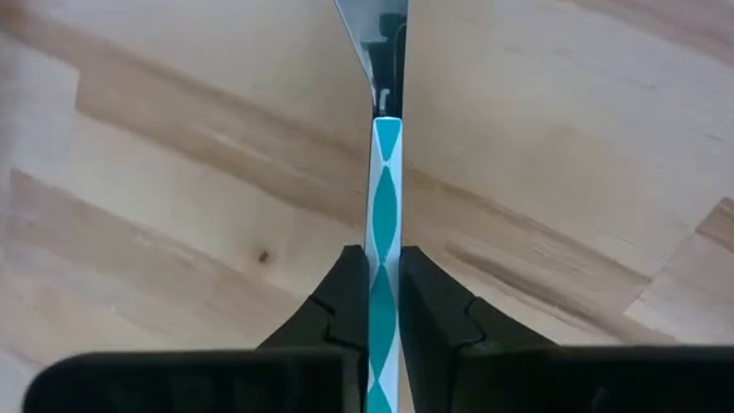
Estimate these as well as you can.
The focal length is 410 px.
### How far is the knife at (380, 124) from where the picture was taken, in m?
Roughly 0.096 m.

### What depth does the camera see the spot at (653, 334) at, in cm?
Roughly 12.9 cm.

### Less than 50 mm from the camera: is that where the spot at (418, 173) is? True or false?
False.

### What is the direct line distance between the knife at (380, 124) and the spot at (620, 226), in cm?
Roughly 7.6 cm.

